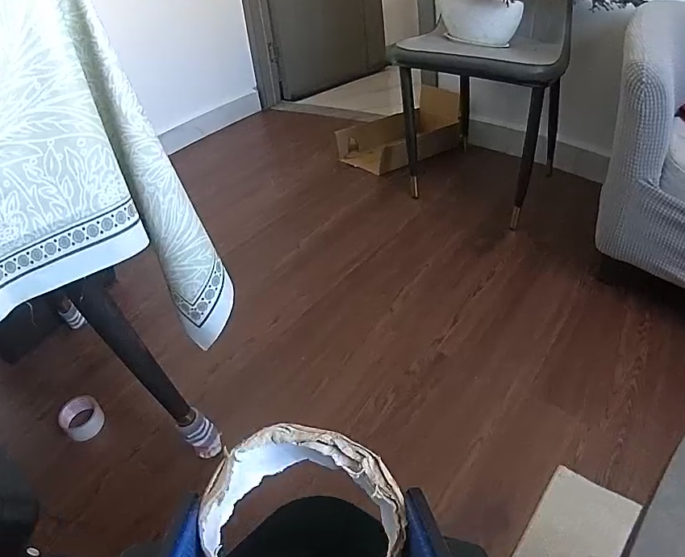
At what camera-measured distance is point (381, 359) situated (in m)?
0.895

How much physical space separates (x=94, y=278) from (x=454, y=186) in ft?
3.665

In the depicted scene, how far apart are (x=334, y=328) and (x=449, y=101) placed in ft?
3.286

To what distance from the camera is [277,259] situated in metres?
1.179

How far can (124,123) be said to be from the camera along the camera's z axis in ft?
1.292

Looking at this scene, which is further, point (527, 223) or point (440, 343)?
point (527, 223)

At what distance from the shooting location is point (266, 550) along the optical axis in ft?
1.207

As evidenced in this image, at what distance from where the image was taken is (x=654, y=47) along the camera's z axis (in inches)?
28.07

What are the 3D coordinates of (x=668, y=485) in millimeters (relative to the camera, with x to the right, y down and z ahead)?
(117, 65, 135)

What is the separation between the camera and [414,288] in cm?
105.7

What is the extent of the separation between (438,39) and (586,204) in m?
0.623

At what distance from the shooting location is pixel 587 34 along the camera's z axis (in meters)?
1.197

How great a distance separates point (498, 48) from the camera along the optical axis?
1.144 meters

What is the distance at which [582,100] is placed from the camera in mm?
1344

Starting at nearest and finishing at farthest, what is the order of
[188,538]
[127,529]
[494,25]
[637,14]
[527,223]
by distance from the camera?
[188,538] < [127,529] < [637,14] < [494,25] < [527,223]

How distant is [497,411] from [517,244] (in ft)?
1.707

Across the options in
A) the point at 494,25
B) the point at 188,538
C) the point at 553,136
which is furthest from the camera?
the point at 553,136

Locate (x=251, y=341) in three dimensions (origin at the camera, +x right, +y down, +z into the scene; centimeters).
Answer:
(-17.9, 12.2, 96.0)

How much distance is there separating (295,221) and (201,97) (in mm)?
988

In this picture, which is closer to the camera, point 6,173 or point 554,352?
point 6,173

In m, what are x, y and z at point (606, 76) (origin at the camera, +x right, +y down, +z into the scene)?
(0.785, -0.637, 1.248)

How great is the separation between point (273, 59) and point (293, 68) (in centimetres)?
12.9

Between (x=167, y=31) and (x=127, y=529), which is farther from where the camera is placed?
(x=167, y=31)
